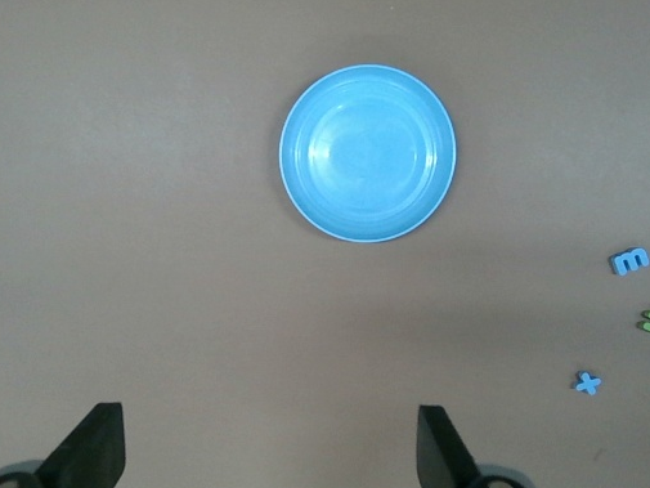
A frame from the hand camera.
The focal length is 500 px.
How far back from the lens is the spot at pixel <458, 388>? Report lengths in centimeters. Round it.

~62 centimetres

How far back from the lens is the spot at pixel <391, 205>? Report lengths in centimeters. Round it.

~59 centimetres

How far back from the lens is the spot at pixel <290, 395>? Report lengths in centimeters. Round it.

~63 centimetres

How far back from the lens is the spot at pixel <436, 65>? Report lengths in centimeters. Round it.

~58 centimetres

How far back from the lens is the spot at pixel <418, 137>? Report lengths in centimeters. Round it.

~58 centimetres

